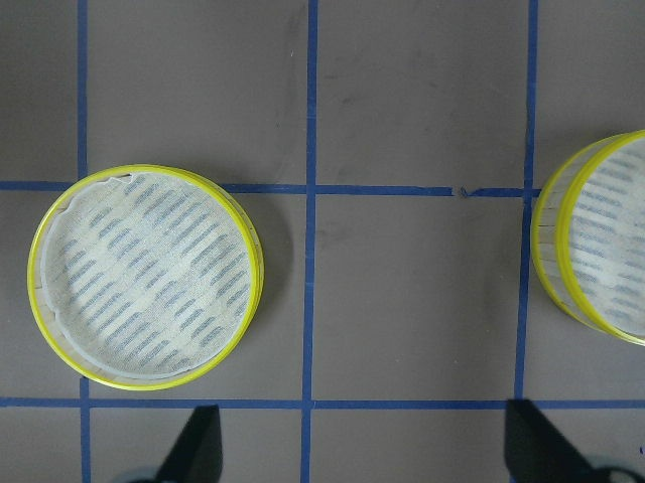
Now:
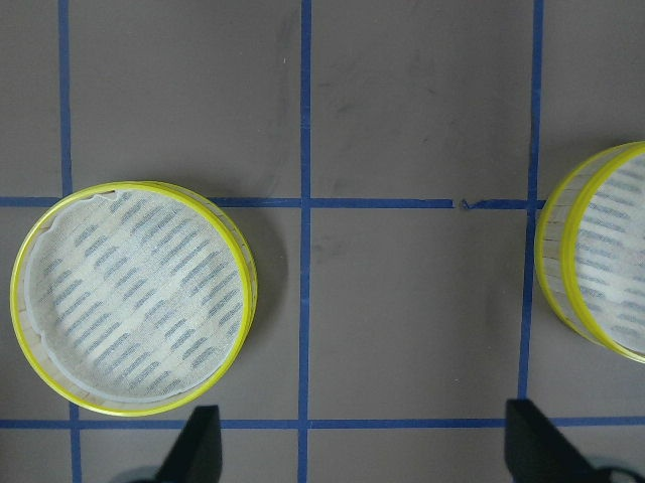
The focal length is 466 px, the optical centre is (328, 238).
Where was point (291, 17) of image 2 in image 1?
[299, 13]
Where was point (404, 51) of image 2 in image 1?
[406, 46]
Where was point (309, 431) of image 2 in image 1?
[312, 411]
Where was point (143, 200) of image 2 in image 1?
[156, 184]
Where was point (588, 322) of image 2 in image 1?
[581, 303]
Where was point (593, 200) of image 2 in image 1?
[585, 187]
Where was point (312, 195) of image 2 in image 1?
[318, 182]
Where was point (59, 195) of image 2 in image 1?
[75, 179]
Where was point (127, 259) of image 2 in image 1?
[139, 240]
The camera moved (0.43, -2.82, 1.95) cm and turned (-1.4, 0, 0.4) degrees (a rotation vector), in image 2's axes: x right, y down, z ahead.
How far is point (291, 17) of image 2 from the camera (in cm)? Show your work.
Match in image 1: (299, 13)
Lens distortion: small
With the camera's turn undone = (299, 13) rotated by (1.4, 0, -0.4) degrees = (297, -1)
Shift in y = -1 - 17 = -18 px
Pixels from centre = -1 - 238 = -239 px
Depth = (focal length × move down - pixels from centre × move ahead) / shift = (466 × (-2.82) - (-239) × 1.95) / (-18) = (-1314.12 - (-466.05)) / (-18) = -848.07 / (-18) = 47.1 cm
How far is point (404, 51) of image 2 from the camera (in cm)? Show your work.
Match in image 1: (406, 46)
Lens distortion: small
With the camera's turn undone = (406, 46) rotated by (1.4, 0, -0.4) degrees = (405, 32)
Shift in y = 32 - 51 = -19 px
Pixels from centre = 32 - 238 = -206 px
Depth = (focal length × move down - pixels from centre × move ahead) / shift = (466 × (-2.82) - (-206) × 1.95) / (-19) = (-1314.12 - (-401.7)) / (-19) = -912.42 / (-19) = 48.0 cm
